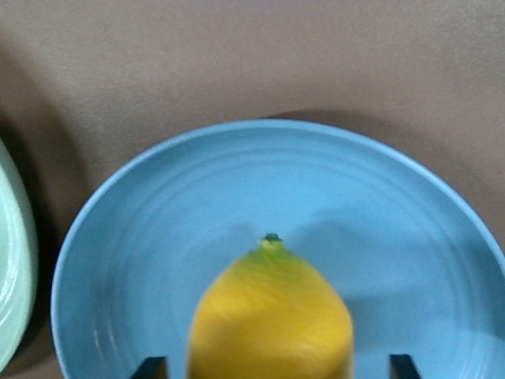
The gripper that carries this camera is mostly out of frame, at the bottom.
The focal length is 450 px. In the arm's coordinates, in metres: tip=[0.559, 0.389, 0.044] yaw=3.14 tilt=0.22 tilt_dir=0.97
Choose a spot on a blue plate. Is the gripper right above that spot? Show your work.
Blue plate: pixel (420, 273)
Spot straight below the gripper: (279, 367)
Error right in the picture ≈ 0.052 m
Error up in the picture ≈ 0.027 m
Picture right, in the arm's axes = (cos(yaw), sin(yaw)) = (cos(3.14), sin(3.14)) = (-1.000, 0.002)
Picture up, in the arm's axes = (-sin(yaw), cos(yaw)) = (-0.002, -1.000)
Move = error right * picture right + error up * picture up = 0.052 * (-1.000, 0.002) + 0.027 * (-0.002, -1.000) = (-0.052, -0.027) m
Goal = tip + move = (0.559, 0.389) + (-0.052, -0.027) = (0.507, 0.362) m
Distance to move = sqrt((-0.052)^2 + (-0.027)^2) = 0.059 m
Lined up (within 0.02 m)? 0.059 >= 0.02, so no
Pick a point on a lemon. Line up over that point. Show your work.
Lemon: pixel (268, 376)
Spot straight below the gripper: (279, 367)
Error right in the picture ≈ 0.000 m
Error up in the picture ≈ 0.011 m, ignoring height (the point only appears below the landing spot because of the viewpoint)
Picture right, in the arm's axes = (cos(yaw), sin(yaw)) = (cos(3.14), sin(3.14)) = (-1.000, 0.002)
Picture up, in the arm's axes = (-sin(yaw), cos(yaw)) = (-0.002, -1.000)
Move = error right * picture right + error up * picture up = 0.000 * (-1.000, 0.002) + 0.011 * (-0.002, -1.000) = (0.000, -0.011) m
Goal = tip + move = (0.559, 0.389) + (0.000, -0.011) = (0.559, 0.378) m
Distance to move = sqrt(0.000^2 + (-0.011)^2) = 0.011 m
Lined up already (within 0.02 m)? 0.011 < 0.02, so yes
